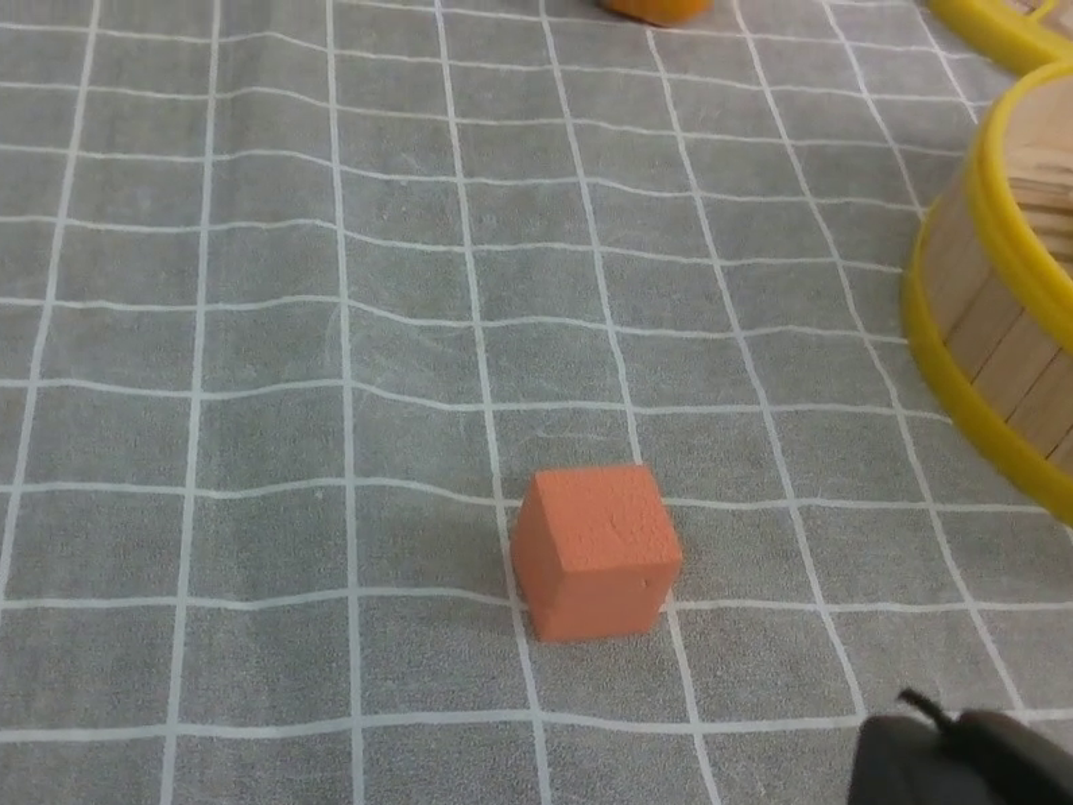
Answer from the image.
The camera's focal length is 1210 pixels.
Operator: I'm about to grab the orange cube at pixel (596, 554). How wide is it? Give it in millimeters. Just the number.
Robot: 49
